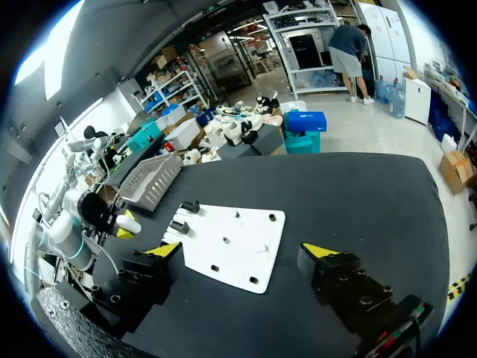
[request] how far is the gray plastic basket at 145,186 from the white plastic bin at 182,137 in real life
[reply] 118.0 centimetres
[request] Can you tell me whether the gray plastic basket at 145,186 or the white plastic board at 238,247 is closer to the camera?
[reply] the white plastic board
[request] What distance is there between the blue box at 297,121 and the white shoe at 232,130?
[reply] 66.3 centimetres
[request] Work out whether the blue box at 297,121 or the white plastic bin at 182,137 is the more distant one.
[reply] the white plastic bin
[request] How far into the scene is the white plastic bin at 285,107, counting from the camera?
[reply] 144.8 centimetres
